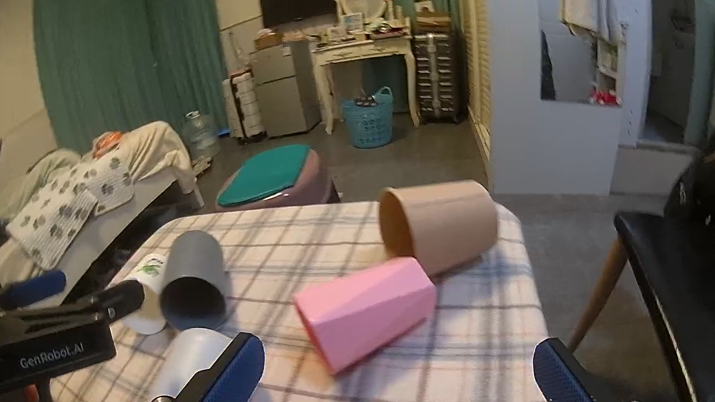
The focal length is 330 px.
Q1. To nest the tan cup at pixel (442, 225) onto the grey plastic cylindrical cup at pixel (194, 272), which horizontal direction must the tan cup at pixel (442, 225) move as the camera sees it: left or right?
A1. Left

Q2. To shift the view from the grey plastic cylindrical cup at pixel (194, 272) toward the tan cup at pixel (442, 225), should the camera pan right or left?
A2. Right

